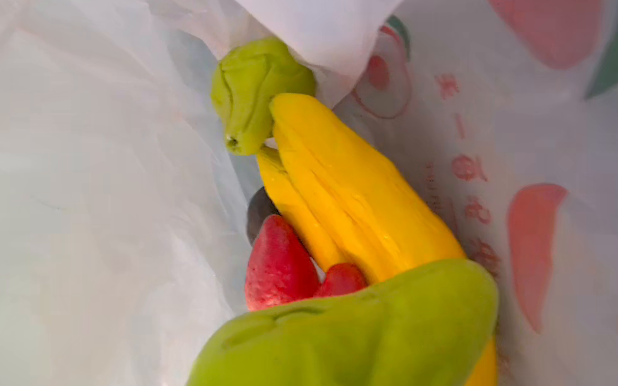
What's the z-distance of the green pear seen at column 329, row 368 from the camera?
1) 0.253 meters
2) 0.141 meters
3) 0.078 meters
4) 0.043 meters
3)
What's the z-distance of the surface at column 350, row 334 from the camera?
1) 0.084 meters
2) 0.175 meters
1)
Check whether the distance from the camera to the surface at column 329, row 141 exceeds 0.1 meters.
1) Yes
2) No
1)
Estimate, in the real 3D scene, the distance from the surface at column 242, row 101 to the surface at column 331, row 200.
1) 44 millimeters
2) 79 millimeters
2)
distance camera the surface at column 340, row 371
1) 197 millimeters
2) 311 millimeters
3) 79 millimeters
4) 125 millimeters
3)
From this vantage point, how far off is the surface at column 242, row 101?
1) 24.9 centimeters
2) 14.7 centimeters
1)
